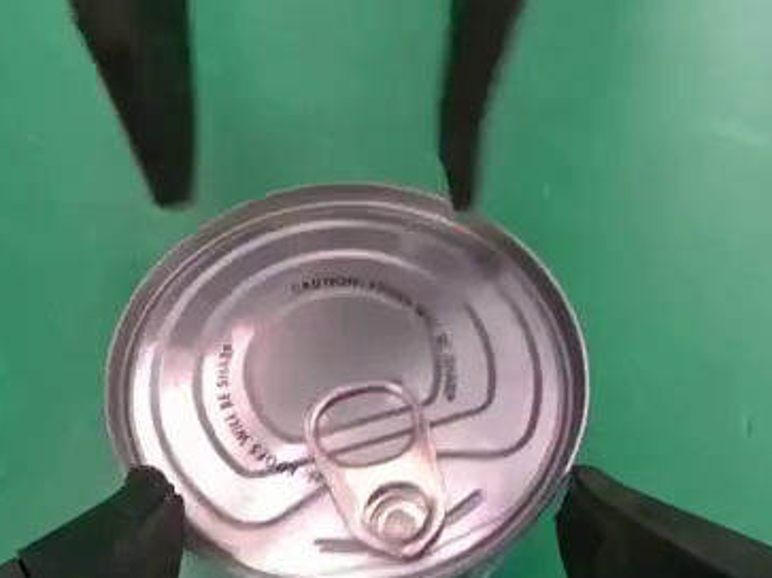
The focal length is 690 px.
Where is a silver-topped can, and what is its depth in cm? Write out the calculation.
Position in the image: (349, 366)
Edge pixels: (194, 234), (507, 546)
Span in pixels = √((507 - 194)² + (546 - 234)²) = 442 px
Actual span ≈ 8.0 cm
Distance from the camera = focal length × actual span / span in pixels = 690 × 8.0 / 442 = 12.5 cm
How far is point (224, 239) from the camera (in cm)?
13.3
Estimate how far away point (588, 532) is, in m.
0.095
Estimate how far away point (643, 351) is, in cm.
15.9
